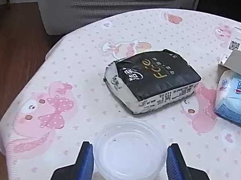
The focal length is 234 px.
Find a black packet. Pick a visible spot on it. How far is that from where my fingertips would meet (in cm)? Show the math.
Where the fingertips would meet: pixel (129, 150), depth ≈ 13.1 cm
Black packet: pixel (154, 79), depth ≈ 18.7 cm
Forward = object depth - fingertip depth = 18.7 - 13.1 = 5.6 cm
Right of the fingertips ≈ 2.0 cm
Down from the fingertips ≈ -4.3 cm
Distance = √(forward² + right² + down²) = √(5.6² + 2.0² + (-4.3)²) = 7.3 cm
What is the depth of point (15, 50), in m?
1.042
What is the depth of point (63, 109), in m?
0.182
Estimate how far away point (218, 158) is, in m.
0.170
